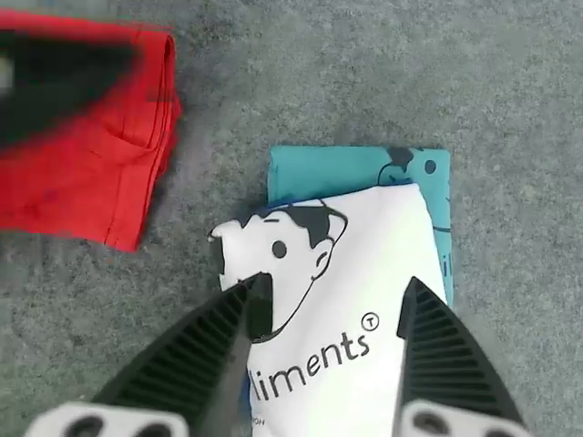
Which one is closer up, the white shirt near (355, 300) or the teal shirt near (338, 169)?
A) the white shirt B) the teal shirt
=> A
